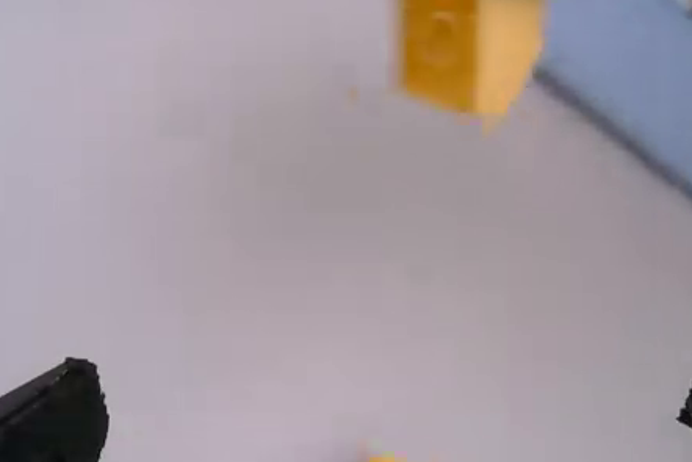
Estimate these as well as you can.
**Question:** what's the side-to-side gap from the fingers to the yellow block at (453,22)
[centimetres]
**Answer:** 1.3 centimetres right

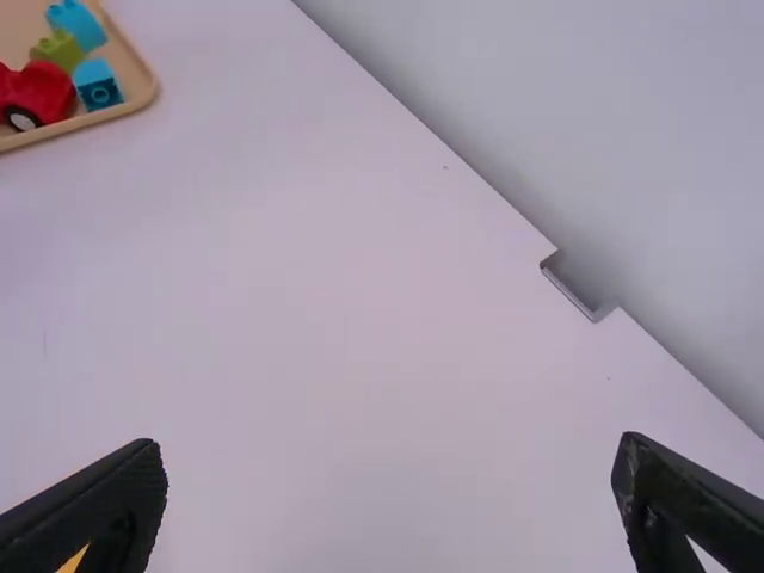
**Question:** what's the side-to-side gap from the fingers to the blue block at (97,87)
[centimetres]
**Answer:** 24.3 centimetres left

